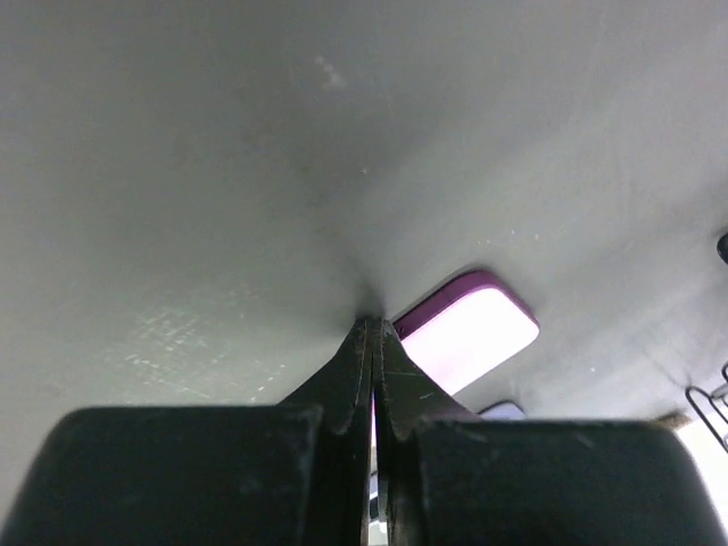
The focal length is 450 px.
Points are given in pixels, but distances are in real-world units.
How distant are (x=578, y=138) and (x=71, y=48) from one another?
112 millimetres

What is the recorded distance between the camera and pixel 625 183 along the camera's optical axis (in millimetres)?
141

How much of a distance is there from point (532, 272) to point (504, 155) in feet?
0.209

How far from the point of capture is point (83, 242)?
0.288 ft

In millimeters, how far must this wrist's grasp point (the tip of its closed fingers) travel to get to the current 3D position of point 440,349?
31

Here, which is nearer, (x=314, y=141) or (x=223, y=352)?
(x=314, y=141)

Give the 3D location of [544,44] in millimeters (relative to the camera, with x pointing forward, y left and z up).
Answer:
(92, -36, 48)

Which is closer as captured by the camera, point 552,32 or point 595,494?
point 595,494

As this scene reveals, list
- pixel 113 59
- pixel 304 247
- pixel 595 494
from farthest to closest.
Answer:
pixel 304 247 → pixel 113 59 → pixel 595 494

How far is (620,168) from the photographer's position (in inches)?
5.29

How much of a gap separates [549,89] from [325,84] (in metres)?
0.054

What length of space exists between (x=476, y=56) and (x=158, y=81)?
0.059 meters

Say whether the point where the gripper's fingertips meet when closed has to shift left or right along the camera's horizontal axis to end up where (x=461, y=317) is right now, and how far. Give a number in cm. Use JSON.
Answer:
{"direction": "right", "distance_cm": 3.0}

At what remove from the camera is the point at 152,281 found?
0.101 m

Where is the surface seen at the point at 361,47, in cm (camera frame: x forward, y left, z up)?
(7.9, 0.2, 4.0)

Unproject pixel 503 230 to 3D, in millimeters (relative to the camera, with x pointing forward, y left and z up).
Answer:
(136, -41, 13)

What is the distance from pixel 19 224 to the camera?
0.080 meters

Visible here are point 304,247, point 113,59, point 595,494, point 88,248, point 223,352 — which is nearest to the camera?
point 595,494

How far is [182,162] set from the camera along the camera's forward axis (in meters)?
0.083

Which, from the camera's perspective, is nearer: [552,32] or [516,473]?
[516,473]

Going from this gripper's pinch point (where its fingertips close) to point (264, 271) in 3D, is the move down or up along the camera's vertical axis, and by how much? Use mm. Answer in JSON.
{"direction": "up", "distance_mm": 20}

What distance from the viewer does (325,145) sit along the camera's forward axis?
0.091 metres

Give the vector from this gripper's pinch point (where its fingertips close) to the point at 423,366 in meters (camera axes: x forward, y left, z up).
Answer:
(0.020, -0.019, -0.016)

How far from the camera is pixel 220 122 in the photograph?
0.262 ft

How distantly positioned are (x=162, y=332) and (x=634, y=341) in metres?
0.274

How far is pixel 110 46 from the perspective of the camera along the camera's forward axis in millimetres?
65
